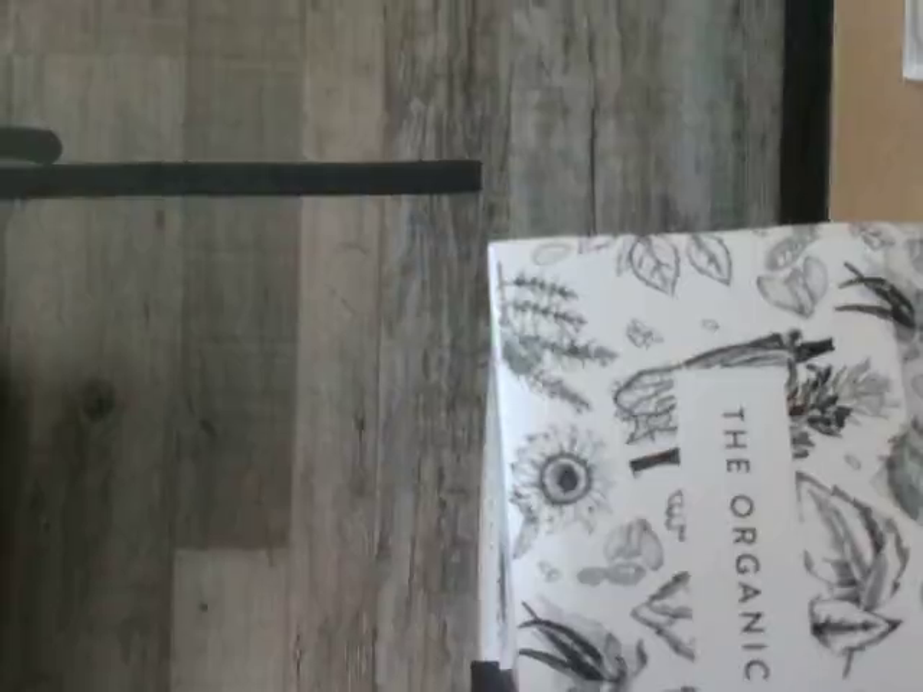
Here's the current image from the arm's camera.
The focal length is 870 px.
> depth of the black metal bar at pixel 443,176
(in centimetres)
49.5 cm
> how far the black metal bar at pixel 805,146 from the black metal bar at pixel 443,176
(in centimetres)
20.1 cm
